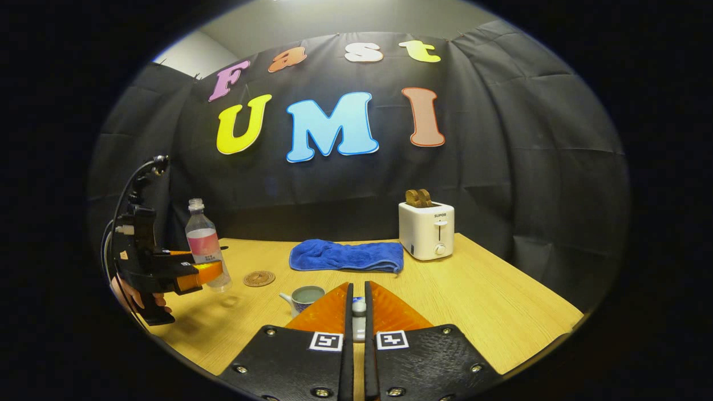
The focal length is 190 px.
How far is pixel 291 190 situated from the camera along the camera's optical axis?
67.8cm

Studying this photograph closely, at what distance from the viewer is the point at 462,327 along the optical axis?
172 millimetres

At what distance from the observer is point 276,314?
251 mm

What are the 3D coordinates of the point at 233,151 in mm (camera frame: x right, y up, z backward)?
(-556, 256, -653)

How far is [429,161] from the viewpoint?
0.644 m

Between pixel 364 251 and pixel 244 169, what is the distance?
630 millimetres

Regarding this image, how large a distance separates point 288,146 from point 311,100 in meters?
0.253

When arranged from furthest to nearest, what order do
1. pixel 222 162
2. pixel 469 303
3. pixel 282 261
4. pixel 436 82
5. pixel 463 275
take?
pixel 222 162, pixel 436 82, pixel 282 261, pixel 463 275, pixel 469 303

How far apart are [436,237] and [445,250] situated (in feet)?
0.186

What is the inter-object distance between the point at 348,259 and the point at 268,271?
236mm

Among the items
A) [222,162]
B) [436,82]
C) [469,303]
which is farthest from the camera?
[222,162]

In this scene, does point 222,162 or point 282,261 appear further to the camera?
point 222,162

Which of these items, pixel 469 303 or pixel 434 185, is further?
pixel 434 185

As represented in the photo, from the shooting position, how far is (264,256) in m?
0.555

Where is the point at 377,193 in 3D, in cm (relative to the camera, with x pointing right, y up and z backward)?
(7.8, 2.9, -66.1)

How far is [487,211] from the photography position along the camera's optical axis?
566 millimetres

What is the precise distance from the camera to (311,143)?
0.656m

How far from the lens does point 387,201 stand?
26.13 inches

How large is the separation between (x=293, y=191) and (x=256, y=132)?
34.4 centimetres

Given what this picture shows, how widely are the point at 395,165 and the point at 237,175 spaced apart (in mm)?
678

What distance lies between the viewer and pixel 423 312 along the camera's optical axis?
0.237 metres

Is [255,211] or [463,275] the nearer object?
[463,275]

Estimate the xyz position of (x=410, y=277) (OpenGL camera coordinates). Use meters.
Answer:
(0.127, -0.203, -0.375)
